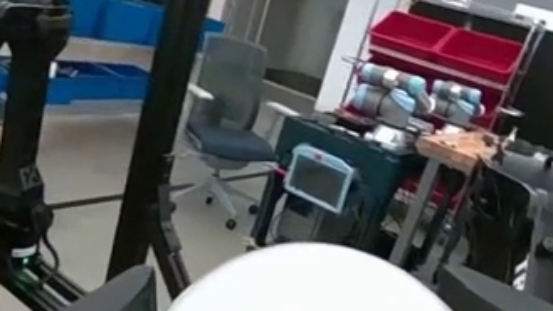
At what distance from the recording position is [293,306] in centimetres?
8.7

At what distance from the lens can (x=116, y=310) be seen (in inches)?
3.16

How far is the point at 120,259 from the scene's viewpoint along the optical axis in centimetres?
61.5

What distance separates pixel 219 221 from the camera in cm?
298.1

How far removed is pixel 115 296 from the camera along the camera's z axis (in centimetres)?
8.5
